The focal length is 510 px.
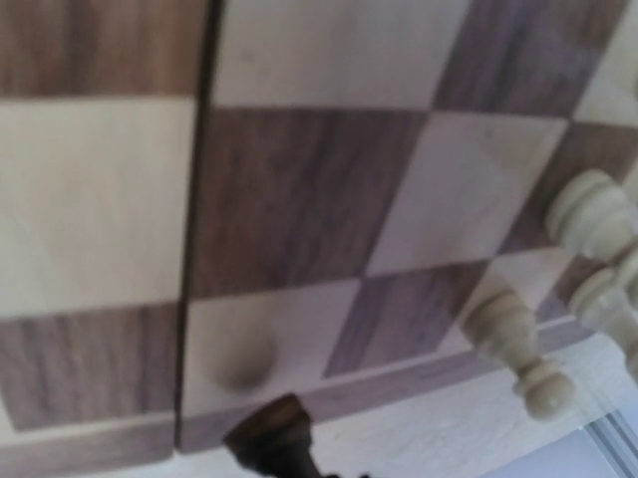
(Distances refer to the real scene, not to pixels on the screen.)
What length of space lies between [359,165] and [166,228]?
0.084 feet

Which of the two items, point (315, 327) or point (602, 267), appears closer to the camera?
point (315, 327)

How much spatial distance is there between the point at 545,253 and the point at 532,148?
3.5cm

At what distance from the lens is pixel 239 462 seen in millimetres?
85

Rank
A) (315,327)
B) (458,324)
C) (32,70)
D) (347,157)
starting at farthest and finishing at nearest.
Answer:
1. (458,324)
2. (315,327)
3. (347,157)
4. (32,70)

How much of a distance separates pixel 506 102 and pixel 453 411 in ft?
0.658

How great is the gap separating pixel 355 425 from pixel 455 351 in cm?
9.4

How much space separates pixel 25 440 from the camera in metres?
0.080

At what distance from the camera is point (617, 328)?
0.117 metres

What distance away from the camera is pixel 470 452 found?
1.027 feet

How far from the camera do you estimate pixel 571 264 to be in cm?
11.3

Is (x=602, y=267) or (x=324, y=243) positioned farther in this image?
(x=602, y=267)

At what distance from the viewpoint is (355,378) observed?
108 mm

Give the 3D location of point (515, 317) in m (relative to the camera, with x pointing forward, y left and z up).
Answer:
(0.105, -0.044, -0.017)

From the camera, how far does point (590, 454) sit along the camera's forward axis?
0.504m

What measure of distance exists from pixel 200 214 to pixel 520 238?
0.063 m

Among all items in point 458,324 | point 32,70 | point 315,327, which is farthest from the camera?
point 458,324

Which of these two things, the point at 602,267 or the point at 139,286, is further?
the point at 602,267

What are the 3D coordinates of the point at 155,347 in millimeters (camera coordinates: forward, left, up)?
(75, 24, -17)

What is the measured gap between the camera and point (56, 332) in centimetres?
6.5

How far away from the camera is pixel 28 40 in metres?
0.040

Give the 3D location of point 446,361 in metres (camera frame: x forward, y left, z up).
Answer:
(0.121, -0.032, -0.030)

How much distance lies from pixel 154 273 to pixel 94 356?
0.019 metres
